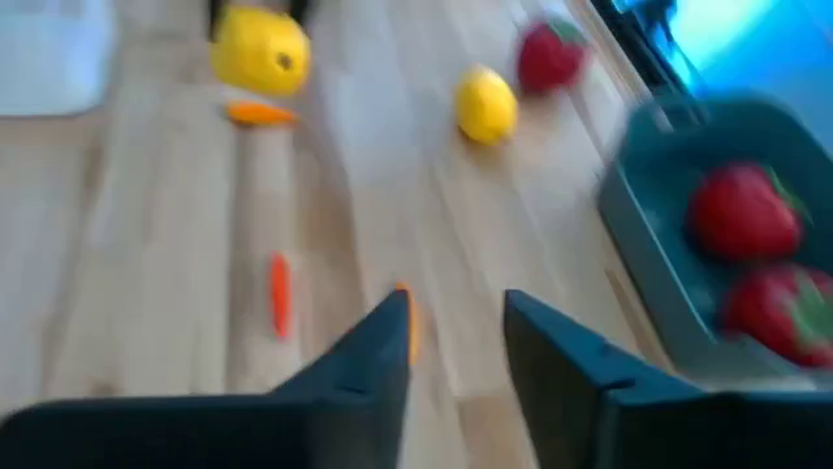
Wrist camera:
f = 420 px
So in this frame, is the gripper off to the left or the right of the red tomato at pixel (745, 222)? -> left
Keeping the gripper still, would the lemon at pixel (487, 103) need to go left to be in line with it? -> Yes
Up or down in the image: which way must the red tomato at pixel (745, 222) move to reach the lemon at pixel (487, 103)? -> up
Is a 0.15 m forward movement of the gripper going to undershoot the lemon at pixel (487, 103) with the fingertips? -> Yes
